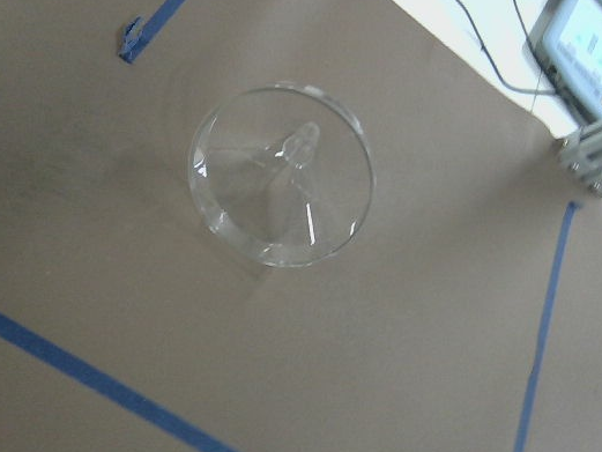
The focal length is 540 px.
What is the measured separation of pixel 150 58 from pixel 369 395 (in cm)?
27.0

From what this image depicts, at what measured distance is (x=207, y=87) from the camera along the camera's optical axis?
37.5 centimetres

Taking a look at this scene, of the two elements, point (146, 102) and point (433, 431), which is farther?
point (433, 431)

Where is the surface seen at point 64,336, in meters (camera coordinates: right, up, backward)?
(-0.126, -0.059, -0.288)

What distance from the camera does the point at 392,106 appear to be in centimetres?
45.2

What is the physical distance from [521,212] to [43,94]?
397mm

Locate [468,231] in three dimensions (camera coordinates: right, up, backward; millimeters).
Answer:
(140, -5, -449)

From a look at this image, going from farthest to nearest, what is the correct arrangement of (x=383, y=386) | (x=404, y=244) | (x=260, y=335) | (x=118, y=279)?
(x=404, y=244), (x=383, y=386), (x=260, y=335), (x=118, y=279)

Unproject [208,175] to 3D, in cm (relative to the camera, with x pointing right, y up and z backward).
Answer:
(-6.1, 3.4, -35.5)

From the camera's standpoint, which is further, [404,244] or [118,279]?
[404,244]

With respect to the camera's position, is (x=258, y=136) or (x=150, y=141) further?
(x=258, y=136)

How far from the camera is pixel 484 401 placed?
0.405 metres

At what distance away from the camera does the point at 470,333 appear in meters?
0.418

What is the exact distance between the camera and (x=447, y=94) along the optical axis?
487 mm

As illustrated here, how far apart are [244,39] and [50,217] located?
0.195 m

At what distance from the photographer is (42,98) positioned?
32.0cm

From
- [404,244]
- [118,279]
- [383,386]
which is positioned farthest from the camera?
[404,244]

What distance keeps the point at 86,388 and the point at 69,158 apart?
0.131 m

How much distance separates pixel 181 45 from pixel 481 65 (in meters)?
0.458

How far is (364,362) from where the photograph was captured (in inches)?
14.47

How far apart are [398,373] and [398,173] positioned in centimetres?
15.6

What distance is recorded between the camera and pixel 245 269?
34.7cm

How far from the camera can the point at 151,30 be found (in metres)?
0.368
